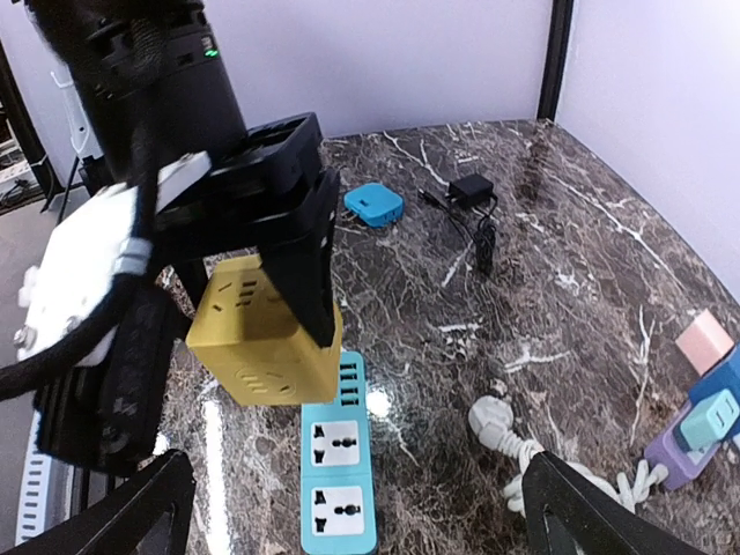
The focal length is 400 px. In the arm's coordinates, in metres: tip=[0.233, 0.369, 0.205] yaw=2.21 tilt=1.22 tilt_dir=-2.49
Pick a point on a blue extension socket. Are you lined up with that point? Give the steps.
Blue extension socket: pixel (338, 497)
Spot straight below the gripper: (369, 545)
Offset right in the image: about -0.021 m
Offset up in the image: about 0.033 m
Image right, in the arm's axes = (cos(yaw), sin(yaw)) = (cos(2.21), sin(2.21)) = (-0.597, 0.803)
Image up, in the arm's axes = (-sin(yaw), cos(yaw)) = (-0.803, -0.597)
Move = offset right * image right + offset up * image up = -0.021 * (-0.597, 0.803) + 0.033 * (-0.803, -0.597) = (-0.014, -0.037) m
Goal = tip + move = (0.233, 0.369) + (-0.014, -0.037) = (0.219, 0.332) m
Length of the move = sqrt((-0.014)^2 + (-0.037)^2) = 0.040 m
Lined up (within 0.02 m)? 0.040 >= 0.02, so no
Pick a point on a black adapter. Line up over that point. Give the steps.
Black adapter: pixel (468, 191)
Spot straight below the gripper: (369, 545)
Offset right in the image: about 0.130 m
Offset up in the image: about 0.382 m
Image right, in the arm's axes = (cos(yaw), sin(yaw)) = (cos(2.21), sin(2.21)) = (-0.597, 0.803)
Image up, in the arm's axes = (-sin(yaw), cos(yaw)) = (-0.803, -0.597)
Move = offset right * image right + offset up * image up = 0.130 * (-0.597, 0.803) + 0.382 * (-0.803, -0.597) = (-0.384, -0.124) m
Goal = tip + move = (0.233, 0.369) + (-0.384, -0.124) = (-0.151, 0.245) m
Length of the move = sqrt((-0.384)^2 + (-0.124)^2) = 0.404 m
Already lined up (within 0.02 m)? 0.404 >= 0.02, so no
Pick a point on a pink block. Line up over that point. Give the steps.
Pink block: pixel (702, 334)
Spot straight below the gripper: (369, 545)
Offset right in the image: about 0.285 m
Offset up in the image: about 0.108 m
Image right, in the arm's axes = (cos(yaw), sin(yaw)) = (cos(2.21), sin(2.21)) = (-0.597, 0.803)
Image up, in the arm's axes = (-sin(yaw), cos(yaw)) = (-0.803, -0.597)
Move = offset right * image right + offset up * image up = 0.285 * (-0.597, 0.803) + 0.108 * (-0.803, -0.597) = (-0.257, 0.164) m
Goal = tip + move = (0.233, 0.369) + (-0.257, 0.164) = (-0.024, 0.533) m
Length of the move = sqrt((-0.257)^2 + 0.164^2) = 0.305 m
Already lined up (within 0.02 m)? 0.305 >= 0.02, so no
